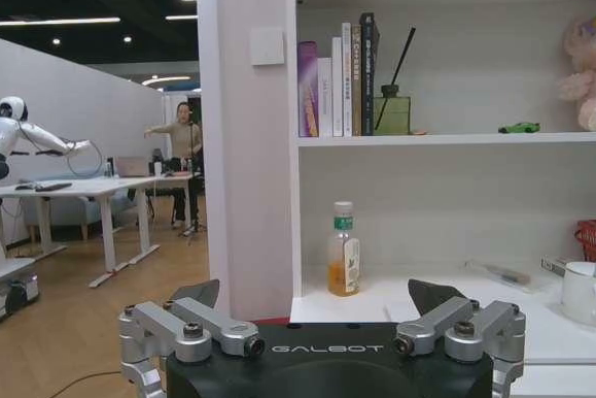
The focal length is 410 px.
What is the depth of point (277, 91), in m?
1.06
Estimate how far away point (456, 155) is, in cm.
105.5
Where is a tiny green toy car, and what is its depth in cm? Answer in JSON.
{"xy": [524, 127], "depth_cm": 86.5}
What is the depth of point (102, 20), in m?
6.19
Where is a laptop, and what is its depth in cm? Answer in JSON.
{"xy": [126, 165], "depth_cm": 464.6}
